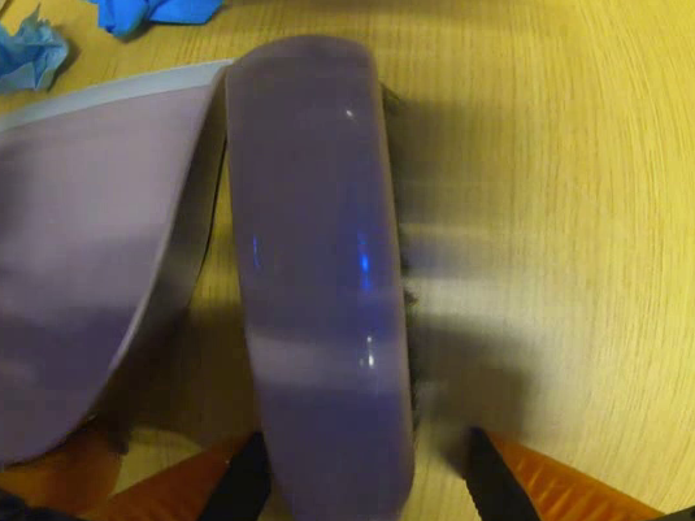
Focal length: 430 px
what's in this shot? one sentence A glossy, long brush-like object with dark bristles showing along one side, next to what looks like a dustpan on a wood-grain surface, with some blue scraps at the top left and orange gripper fingers at the bottom.
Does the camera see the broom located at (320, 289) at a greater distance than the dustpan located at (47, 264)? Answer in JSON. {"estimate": false}
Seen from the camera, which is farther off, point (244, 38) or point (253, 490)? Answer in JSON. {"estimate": "point (244, 38)"}
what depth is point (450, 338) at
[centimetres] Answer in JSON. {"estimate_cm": 12.8}
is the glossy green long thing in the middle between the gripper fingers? Its lower end is between the fingers, but it's purple, not green.
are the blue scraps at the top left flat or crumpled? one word crumpled
